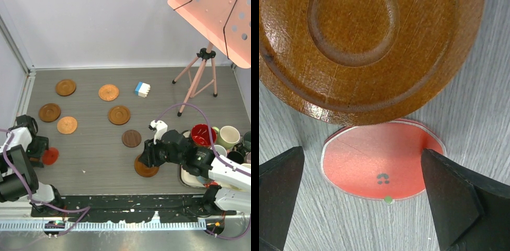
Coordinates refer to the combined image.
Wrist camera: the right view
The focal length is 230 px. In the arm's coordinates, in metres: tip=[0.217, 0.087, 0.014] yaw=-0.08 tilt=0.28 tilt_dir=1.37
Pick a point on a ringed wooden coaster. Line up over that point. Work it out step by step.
Ringed wooden coaster: at (353, 47)
Spot straight below the gripper: (360, 149)
Gap right in the image ≈ -0.003 m
Gap up in the image ≈ 0.069 m
Image right, in the arm's axes = (cos(yaw), sin(yaw)) = (cos(-0.08), sin(-0.08)) = (0.997, -0.080)
Image up, in the arm's axes = (-sin(yaw), cos(yaw)) = (0.080, 0.997)
Move = gap right × image right + gap up × image up = -0.003 × (0.997, -0.080) + 0.069 × (0.080, 0.997) = (0.003, 0.069) m
Goal = tip + move = (0.217, 0.087) + (0.003, 0.069) = (0.220, 0.156) m
Distance to move = √(0.003² + 0.069²) = 0.069 m
Already lined up (within 0.02 m)? 0.069 ≥ 0.02, so no
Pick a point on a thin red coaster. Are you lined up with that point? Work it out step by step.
Thin red coaster: at (382, 162)
Spot straight below the gripper: (360, 149)
Gap right in the image ≈ 0.016 m
Gap up in the image ≈ -0.013 m
Image right, in the arm's axes = (cos(yaw), sin(yaw)) = (cos(-0.08), sin(-0.08)) = (0.997, -0.080)
Image up, in the arm's axes = (-sin(yaw), cos(yaw)) = (0.080, 0.997)
Move = gap right × image right + gap up × image up = 0.016 × (0.997, -0.080) + (-0.013) × (0.080, 0.997) = (0.015, -0.014) m
Goal = tip + move = (0.217, 0.087) + (0.015, -0.014) = (0.232, 0.073) m
Distance to move = √(0.015² + (-0.014)²) = 0.021 m
Lined up (within 0.02 m)? 0.021 ≥ 0.02, so no
